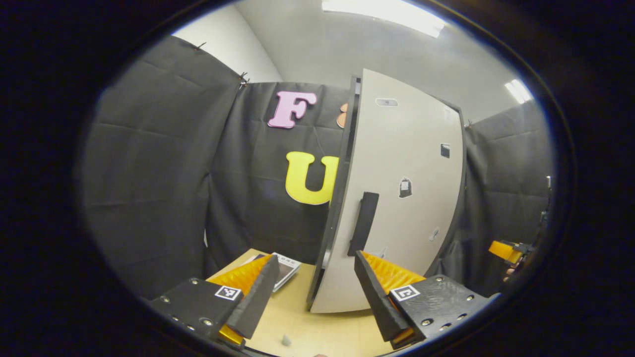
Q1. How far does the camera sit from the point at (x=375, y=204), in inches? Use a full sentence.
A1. Along the camera's viewing axis, the point at (x=375, y=204) is 13.1 inches out.

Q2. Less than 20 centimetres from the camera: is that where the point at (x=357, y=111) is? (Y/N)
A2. N

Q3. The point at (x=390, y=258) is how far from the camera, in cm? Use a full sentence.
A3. The distance between the lens and the point at (x=390, y=258) is 33.6 centimetres.

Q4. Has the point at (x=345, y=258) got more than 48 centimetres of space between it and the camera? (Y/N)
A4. N

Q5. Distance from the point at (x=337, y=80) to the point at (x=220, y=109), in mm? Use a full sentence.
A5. The actual distance between the point at (x=220, y=109) and the point at (x=337, y=80) is close to 1986 millimetres.

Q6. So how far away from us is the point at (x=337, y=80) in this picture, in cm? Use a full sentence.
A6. The point at (x=337, y=80) appears at a camera distance of 201.8 centimetres.

